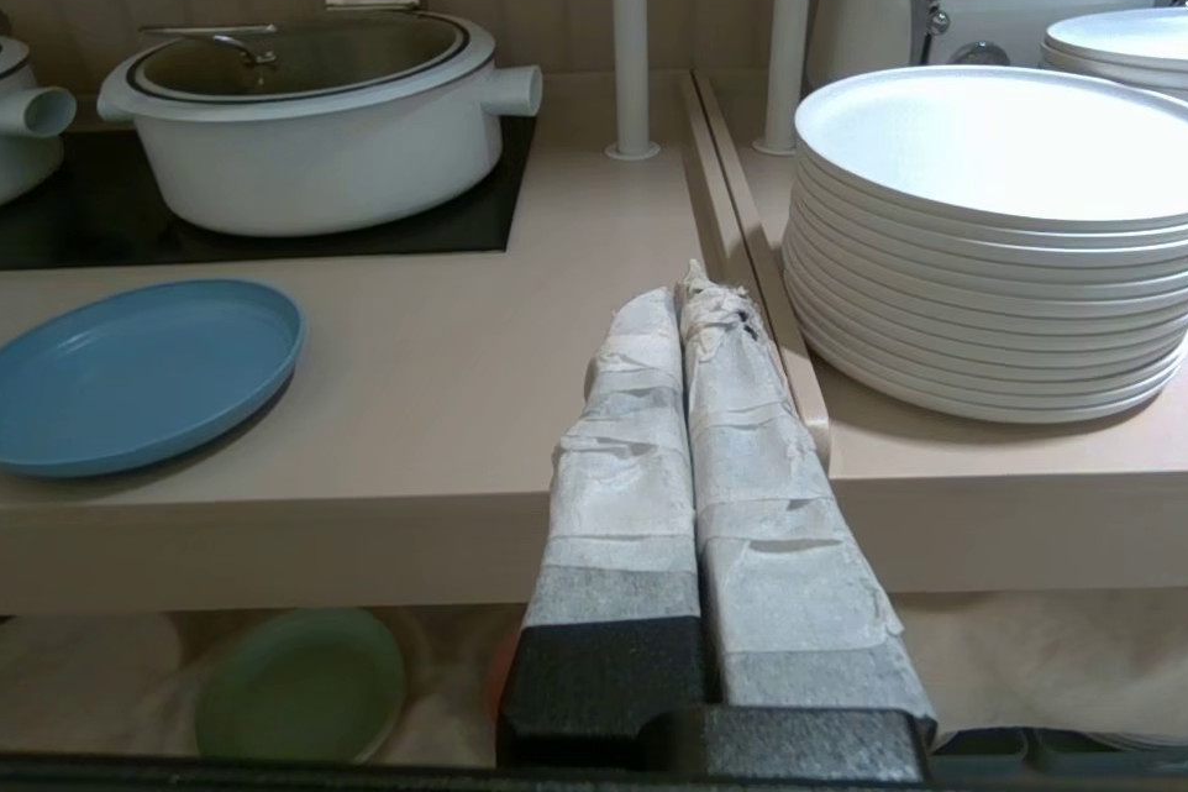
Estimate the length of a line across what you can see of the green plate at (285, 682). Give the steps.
True size ≈ 19.0 cm
Opposite edges: (208, 680), (404, 687)
Size in the image = √((404 - 208)² + (687 - 680)²) = 196 px
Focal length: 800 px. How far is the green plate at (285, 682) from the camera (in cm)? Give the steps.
Distance from the camera = focal length · true size / size in the image = 800 · 19.0 / 196 = 77.6 cm
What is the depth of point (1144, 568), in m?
0.428
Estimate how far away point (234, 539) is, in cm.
41.4
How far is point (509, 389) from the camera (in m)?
0.468
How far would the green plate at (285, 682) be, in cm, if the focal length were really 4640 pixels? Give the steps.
Distance from the camera = focal length · true size / size in the image = 4640 · 19.0 / 196 = 449.8 cm
